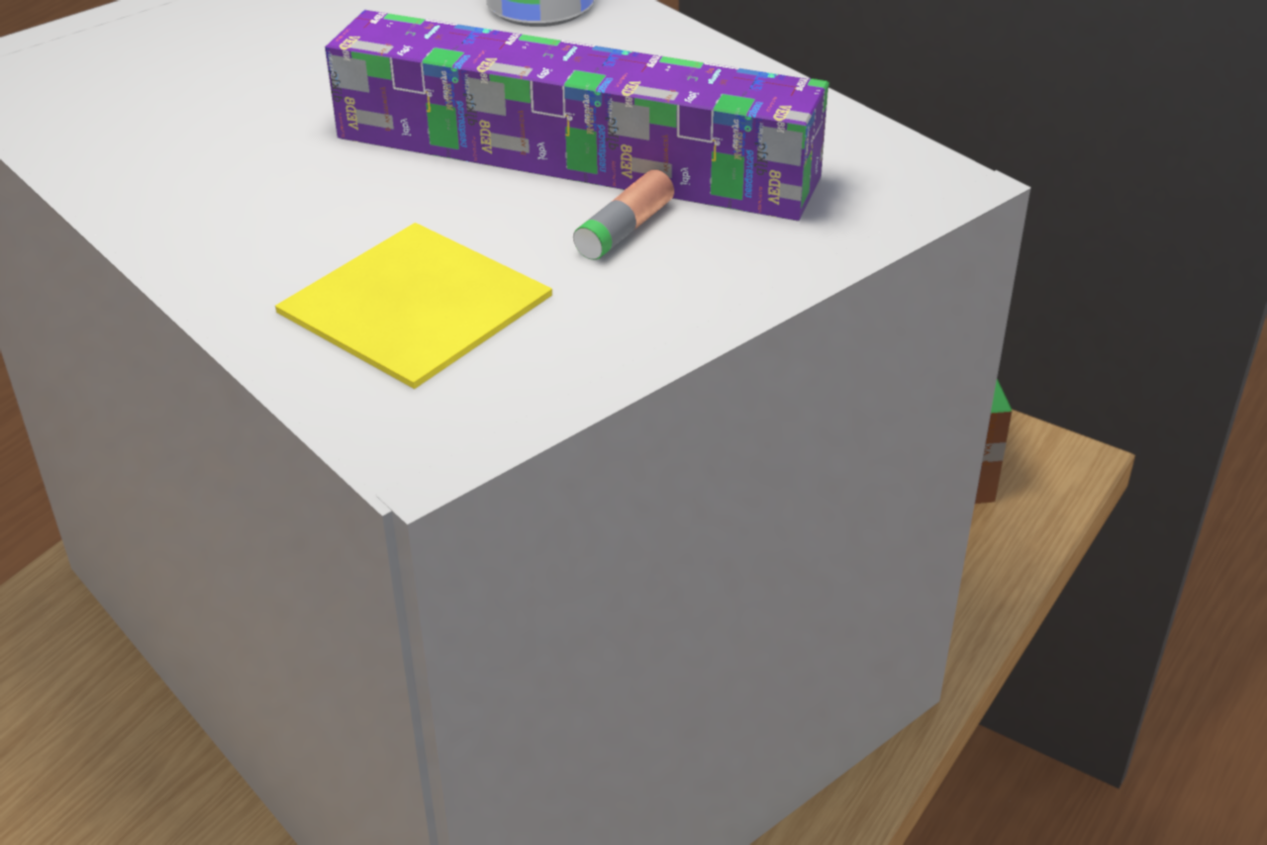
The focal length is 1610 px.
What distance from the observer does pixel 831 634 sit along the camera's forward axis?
0.732 m

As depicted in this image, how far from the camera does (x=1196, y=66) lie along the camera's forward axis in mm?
1149

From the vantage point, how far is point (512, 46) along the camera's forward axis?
2.150 feet

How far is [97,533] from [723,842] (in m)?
0.361

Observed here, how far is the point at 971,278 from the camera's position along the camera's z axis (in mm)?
656

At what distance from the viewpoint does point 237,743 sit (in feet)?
2.611

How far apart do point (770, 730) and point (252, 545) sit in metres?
0.257

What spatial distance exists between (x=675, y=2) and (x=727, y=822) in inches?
95.44

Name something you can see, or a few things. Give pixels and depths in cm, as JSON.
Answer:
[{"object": "battery", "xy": [623, 215], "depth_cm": 61.5}, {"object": "box", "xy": [580, 111], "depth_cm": 63.5}]

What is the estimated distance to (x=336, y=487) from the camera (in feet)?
1.728

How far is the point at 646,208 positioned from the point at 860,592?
21.6cm

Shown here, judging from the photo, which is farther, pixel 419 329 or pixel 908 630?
pixel 908 630

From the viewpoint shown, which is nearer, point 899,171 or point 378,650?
point 378,650

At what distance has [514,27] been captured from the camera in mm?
766

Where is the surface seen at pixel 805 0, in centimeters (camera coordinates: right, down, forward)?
(13.9, -34.2, 130.2)

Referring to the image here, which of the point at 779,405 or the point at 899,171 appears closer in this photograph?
the point at 779,405

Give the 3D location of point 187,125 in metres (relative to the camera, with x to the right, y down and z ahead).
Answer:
(-0.193, -0.129, 0.696)

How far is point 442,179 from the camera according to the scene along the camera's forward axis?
0.660 metres
